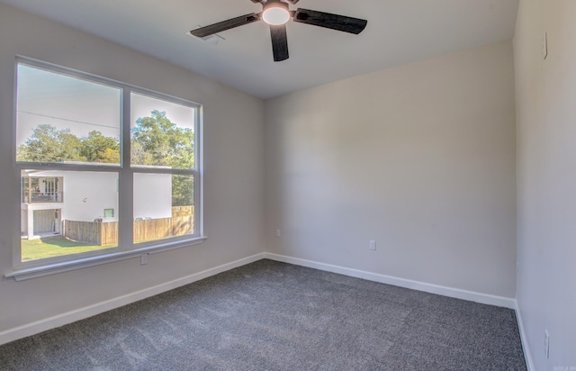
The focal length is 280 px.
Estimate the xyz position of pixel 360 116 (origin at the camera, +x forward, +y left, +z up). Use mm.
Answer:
(3658, -961, 913)

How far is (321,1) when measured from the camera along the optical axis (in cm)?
218

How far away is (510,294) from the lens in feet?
9.02

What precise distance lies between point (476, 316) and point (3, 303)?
158 inches

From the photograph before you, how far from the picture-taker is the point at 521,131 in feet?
7.73

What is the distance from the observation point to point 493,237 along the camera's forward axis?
2807 millimetres

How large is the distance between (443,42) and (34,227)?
420cm

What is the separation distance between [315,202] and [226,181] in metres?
1.35

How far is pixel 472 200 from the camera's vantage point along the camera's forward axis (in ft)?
9.56

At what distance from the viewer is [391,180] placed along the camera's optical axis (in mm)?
3418

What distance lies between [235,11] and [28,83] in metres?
1.87

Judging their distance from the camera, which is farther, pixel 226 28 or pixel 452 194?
pixel 452 194

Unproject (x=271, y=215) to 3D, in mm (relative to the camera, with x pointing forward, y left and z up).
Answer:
(4621, 279, -505)

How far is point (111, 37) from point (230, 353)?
3.06 m

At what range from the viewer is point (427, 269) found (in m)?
3.20

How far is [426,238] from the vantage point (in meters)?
3.20

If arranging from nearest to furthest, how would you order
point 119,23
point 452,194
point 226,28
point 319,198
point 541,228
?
point 541,228, point 226,28, point 119,23, point 452,194, point 319,198

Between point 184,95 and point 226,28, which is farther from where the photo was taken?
point 184,95

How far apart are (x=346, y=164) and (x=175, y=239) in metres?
2.44

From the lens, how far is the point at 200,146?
146 inches

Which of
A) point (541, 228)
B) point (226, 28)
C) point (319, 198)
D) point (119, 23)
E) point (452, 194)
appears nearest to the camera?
point (541, 228)

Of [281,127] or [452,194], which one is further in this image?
[281,127]

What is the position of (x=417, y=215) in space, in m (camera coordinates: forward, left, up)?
(3.26, -1.52, -0.36)
